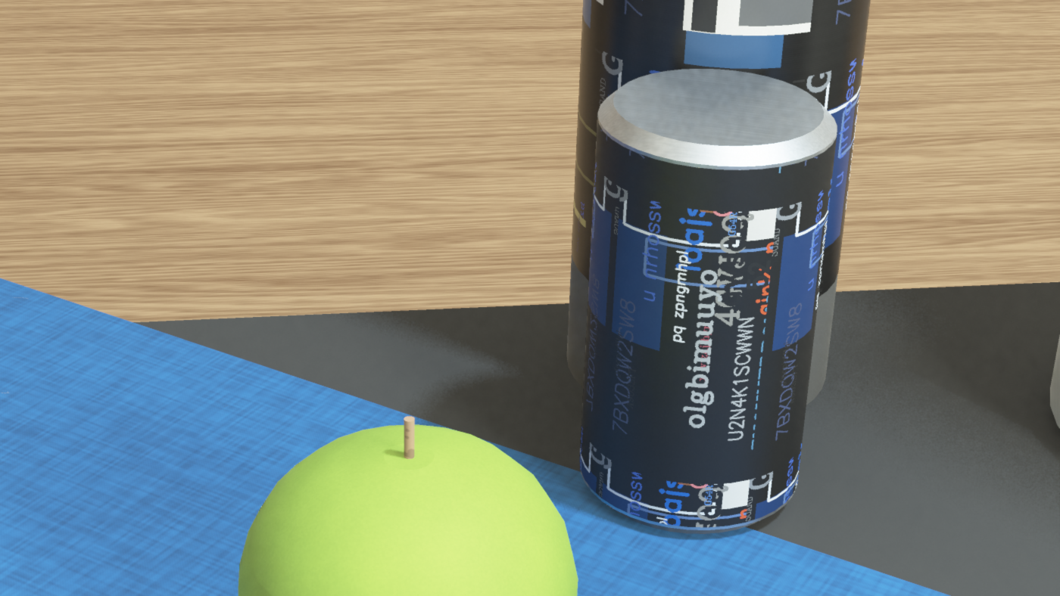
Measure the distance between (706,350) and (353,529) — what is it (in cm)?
13.4

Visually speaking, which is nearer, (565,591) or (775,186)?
(565,591)

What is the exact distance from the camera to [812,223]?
525mm

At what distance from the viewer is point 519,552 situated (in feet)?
1.446

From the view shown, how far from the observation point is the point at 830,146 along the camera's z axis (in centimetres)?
52.1

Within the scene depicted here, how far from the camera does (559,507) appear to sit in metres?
0.571

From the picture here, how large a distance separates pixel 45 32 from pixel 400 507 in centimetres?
279.9

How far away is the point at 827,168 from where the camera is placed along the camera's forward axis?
52.3 cm

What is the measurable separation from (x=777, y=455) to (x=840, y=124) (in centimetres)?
10.7

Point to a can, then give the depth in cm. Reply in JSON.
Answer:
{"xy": [703, 296], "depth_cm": 52.1}

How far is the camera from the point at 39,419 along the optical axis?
606 millimetres

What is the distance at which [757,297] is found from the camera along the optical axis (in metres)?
0.523

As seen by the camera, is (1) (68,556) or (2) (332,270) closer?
(1) (68,556)

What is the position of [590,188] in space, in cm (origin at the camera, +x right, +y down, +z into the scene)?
(1.9, -3.4, 60.6)

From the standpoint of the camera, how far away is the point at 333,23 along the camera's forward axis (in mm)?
3176

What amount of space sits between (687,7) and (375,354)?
172 mm

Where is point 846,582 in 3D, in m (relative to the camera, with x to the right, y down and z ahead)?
(0.089, 0.080, 0.542)
